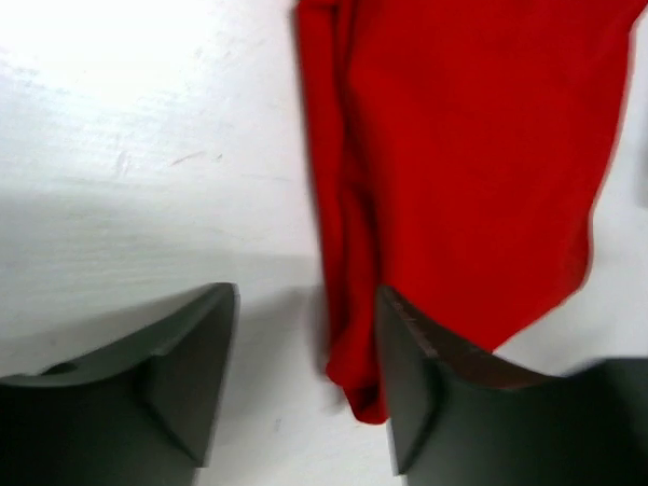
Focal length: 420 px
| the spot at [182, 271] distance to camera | 5.4 in. |
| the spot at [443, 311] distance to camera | 8.3 in. |
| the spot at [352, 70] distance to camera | 6.1 in. |
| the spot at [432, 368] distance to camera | 3.0 in. |
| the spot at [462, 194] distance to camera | 8.1 in. |
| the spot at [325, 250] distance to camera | 6.8 in. |
